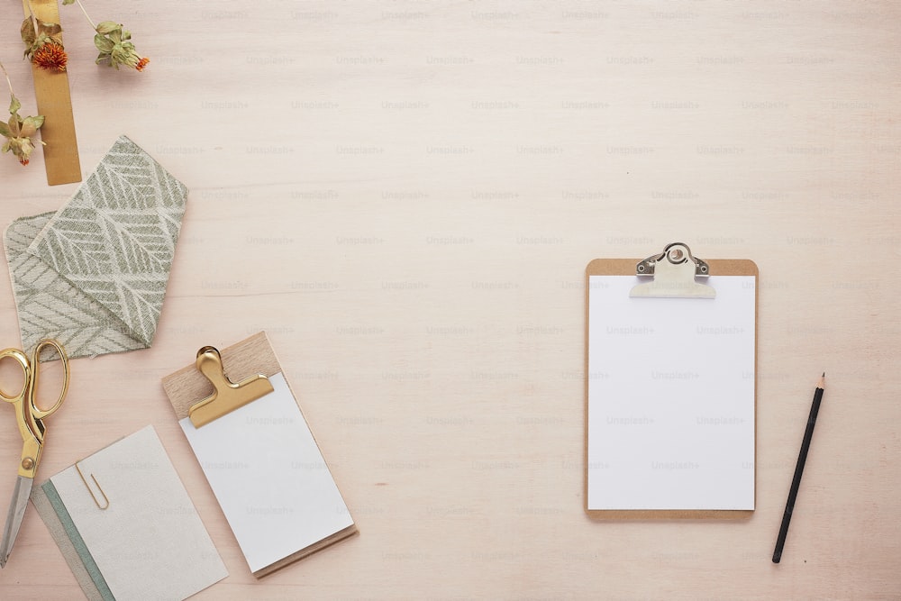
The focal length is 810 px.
How much distance separates the camera from the silver metal clip at (x=673, y=275)? Report lengths in cm. Leave out the unit. Answer: 72.1
How much distance separates the camera from the clipboard at (x=670, y=388)? Report lengths in cm. Leave out the unit. Answer: 72.6
How much distance separates the camera from the black pencil at (x=798, y=468)? Report lengths in cm. Leave out the unit. Answer: 72.4
